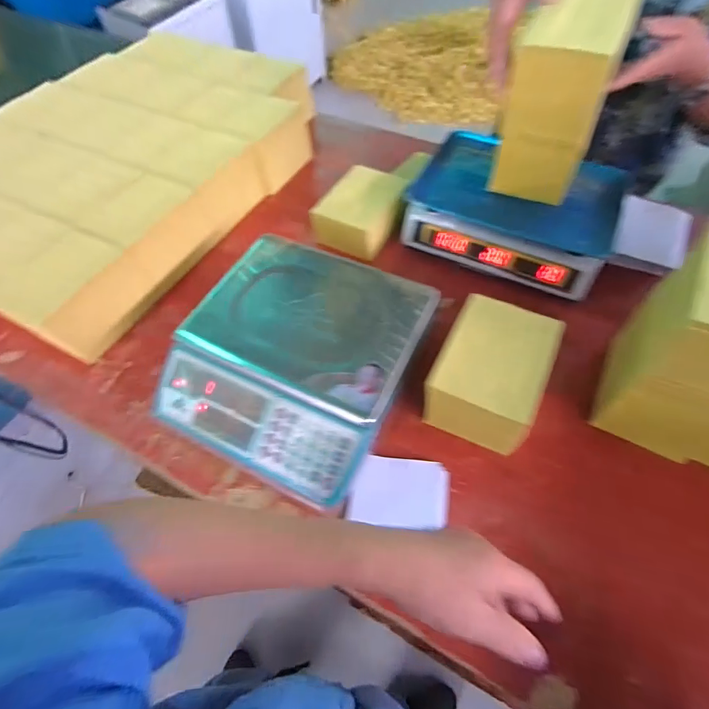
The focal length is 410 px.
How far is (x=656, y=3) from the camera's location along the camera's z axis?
27.17 inches

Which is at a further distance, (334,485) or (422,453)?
(422,453)

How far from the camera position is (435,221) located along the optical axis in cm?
69.3

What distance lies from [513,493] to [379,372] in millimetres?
225

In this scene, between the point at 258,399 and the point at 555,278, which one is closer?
the point at 258,399

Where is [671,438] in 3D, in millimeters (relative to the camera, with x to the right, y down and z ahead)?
(412, 109, 531)

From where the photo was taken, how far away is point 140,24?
69.58 inches

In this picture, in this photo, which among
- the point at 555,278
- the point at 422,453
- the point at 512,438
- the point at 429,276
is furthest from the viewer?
the point at 429,276

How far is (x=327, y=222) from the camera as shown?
69.6 centimetres

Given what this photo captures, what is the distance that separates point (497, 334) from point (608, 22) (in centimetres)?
42.4

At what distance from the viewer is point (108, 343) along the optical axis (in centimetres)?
65.4

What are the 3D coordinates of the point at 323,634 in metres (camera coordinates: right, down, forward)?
(-0.088, 0.785, 1.147)

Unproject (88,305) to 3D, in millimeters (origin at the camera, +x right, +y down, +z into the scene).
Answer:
(-393, -72, 605)

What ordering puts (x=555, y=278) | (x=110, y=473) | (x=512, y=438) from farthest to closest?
(x=110, y=473), (x=555, y=278), (x=512, y=438)

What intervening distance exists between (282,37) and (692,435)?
8.808 feet

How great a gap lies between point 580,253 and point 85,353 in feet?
2.515

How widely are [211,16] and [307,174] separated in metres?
1.687

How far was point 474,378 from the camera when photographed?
47.6 centimetres

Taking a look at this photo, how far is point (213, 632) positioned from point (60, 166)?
1.152 m

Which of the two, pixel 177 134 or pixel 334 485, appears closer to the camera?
pixel 334 485

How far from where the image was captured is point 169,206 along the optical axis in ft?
2.246

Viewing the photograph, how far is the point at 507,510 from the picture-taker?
0.494 metres

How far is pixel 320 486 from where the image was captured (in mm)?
489
